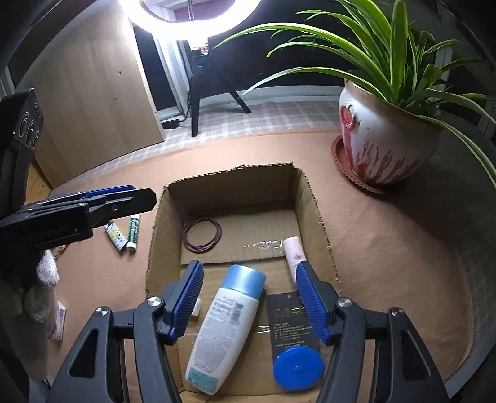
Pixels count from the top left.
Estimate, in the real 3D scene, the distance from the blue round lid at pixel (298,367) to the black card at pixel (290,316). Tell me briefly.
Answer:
Estimated: 58 mm.
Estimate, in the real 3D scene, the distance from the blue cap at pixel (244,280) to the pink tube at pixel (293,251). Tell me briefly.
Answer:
Estimated: 61 mm.
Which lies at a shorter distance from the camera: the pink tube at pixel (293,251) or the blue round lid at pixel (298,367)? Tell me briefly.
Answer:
Closer: the blue round lid
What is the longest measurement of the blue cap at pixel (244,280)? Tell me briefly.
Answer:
around 41 mm
